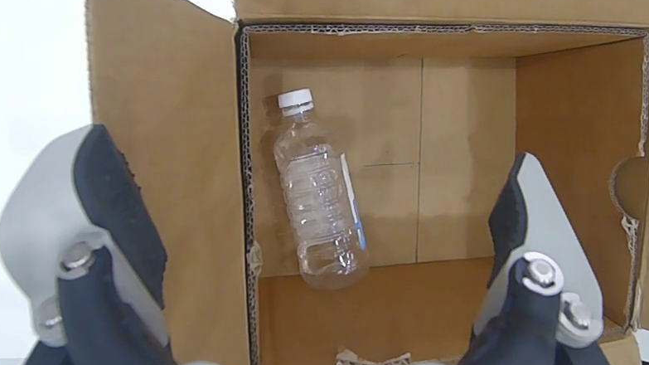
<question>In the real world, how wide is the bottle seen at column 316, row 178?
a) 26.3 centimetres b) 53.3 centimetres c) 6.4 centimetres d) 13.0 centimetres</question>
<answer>c) 6.4 centimetres</answer>
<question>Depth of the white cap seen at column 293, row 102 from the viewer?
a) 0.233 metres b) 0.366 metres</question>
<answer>b) 0.366 metres</answer>
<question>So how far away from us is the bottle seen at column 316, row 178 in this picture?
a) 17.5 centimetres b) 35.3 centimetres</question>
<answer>b) 35.3 centimetres</answer>
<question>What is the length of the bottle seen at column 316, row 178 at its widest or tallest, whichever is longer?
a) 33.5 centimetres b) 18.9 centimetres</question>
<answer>b) 18.9 centimetres</answer>
